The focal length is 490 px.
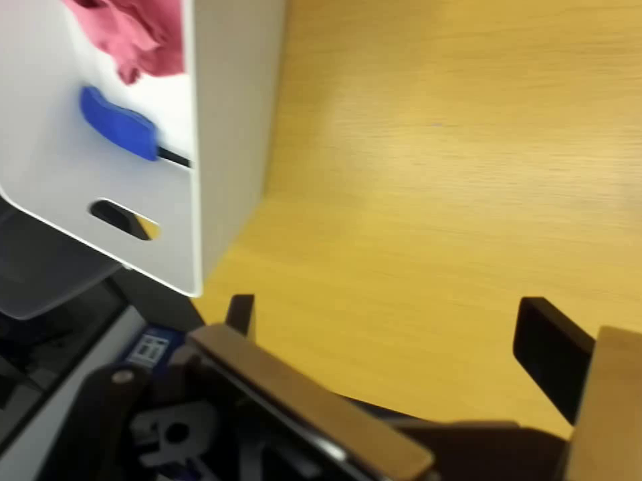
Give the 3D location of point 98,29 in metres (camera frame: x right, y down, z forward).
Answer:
(-0.192, -0.183, 0.416)

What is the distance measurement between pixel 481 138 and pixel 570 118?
0.234 feet

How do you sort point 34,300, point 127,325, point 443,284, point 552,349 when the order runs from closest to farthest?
1. point 552,349
2. point 443,284
3. point 34,300
4. point 127,325

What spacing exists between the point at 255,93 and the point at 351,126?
11.0cm

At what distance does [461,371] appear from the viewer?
0.730m

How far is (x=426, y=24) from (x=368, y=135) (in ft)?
0.410

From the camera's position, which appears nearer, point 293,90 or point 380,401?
point 293,90

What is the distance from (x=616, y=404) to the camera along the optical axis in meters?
0.095

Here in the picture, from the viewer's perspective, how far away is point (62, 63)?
567 mm

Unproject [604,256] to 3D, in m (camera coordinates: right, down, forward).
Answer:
(0.268, 0.015, 0.479)

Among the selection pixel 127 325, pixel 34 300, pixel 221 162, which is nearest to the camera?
pixel 221 162

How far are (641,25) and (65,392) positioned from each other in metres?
3.808

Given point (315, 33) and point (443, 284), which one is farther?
point (443, 284)

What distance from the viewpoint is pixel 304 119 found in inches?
20.33

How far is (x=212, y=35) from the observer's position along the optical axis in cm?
31.5

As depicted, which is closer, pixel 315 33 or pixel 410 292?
pixel 315 33

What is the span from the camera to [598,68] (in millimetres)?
367

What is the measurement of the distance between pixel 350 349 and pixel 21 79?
60.2 centimetres

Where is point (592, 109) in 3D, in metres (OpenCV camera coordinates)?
(0.208, -0.100, 0.389)

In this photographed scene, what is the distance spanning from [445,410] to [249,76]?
0.659 m

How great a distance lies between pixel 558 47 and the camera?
0.368 metres

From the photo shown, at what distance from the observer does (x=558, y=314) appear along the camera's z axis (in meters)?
0.149

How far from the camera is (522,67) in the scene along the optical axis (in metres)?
0.388
